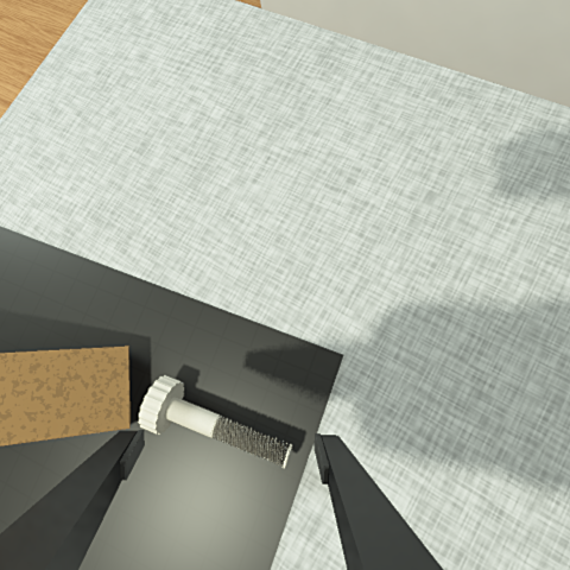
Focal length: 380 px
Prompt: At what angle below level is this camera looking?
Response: 75 degrees

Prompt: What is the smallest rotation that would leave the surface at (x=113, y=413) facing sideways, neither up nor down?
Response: 58 degrees

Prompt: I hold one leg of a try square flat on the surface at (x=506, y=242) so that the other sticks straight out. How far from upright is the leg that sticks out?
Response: 0 degrees

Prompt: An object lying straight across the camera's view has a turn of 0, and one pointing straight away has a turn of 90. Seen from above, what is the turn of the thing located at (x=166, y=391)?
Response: 19 degrees

